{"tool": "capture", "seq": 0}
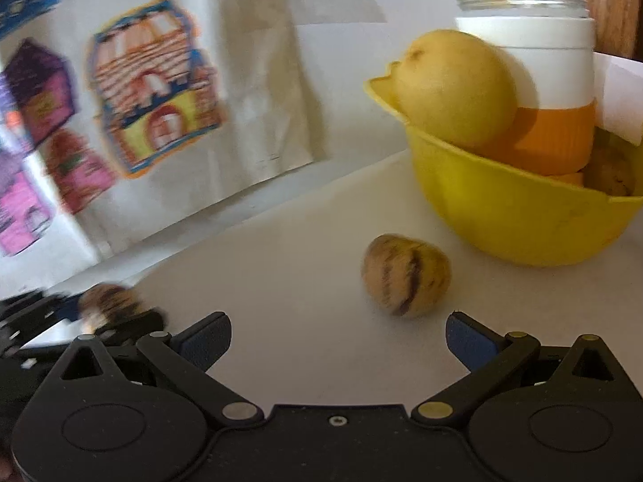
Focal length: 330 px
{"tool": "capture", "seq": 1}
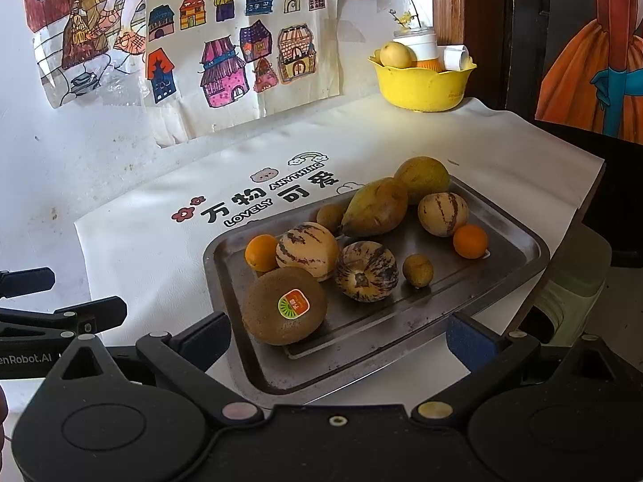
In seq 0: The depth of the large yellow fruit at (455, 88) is 11.5 cm.
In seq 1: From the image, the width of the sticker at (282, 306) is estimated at 2.2 cm.
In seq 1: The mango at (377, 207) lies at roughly 31.4 cm from the camera.
